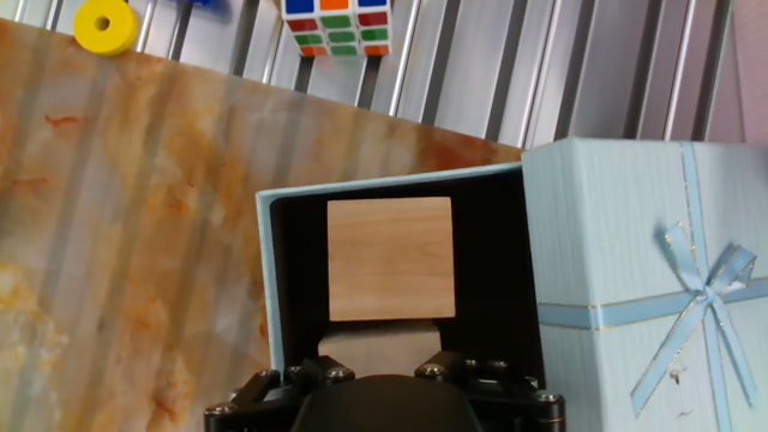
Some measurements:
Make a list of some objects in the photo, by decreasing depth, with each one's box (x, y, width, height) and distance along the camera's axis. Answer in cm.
yellow cylinder: [73, 0, 65, 56], 32.7 cm
wooden block: [328, 197, 127, 125], 26.0 cm
light blue box: [256, 163, 266, 207], 25.7 cm
light blue box: [523, 139, 245, 293], 22.5 cm

